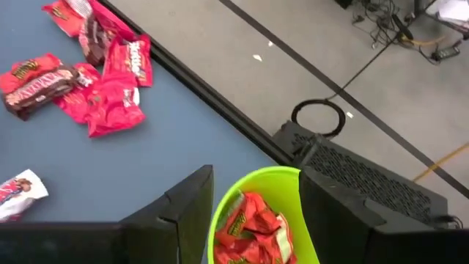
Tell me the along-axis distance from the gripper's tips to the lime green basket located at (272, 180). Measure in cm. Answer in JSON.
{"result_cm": 13.2}
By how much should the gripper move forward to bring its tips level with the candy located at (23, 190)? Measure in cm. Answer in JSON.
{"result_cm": 11.9}
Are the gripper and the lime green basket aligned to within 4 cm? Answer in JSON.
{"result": false}
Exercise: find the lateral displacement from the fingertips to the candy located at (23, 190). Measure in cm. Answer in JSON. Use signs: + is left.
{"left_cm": 23.9}
